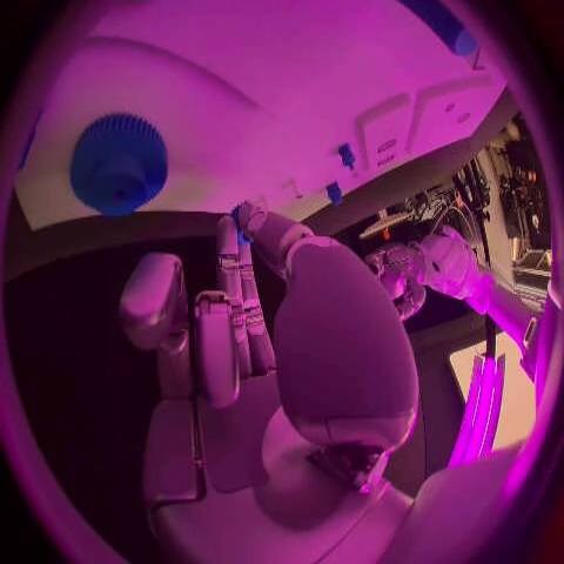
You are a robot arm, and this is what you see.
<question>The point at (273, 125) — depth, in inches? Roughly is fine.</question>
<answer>4 in</answer>
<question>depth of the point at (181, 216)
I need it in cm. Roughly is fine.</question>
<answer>15 cm</answer>
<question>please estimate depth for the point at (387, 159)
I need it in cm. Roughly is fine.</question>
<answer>16 cm</answer>
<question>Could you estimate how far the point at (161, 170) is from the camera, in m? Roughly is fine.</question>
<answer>0.07 m</answer>
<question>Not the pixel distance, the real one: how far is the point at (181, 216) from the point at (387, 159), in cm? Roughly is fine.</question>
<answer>27 cm</answer>
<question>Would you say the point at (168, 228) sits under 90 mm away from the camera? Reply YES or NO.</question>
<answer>NO</answer>
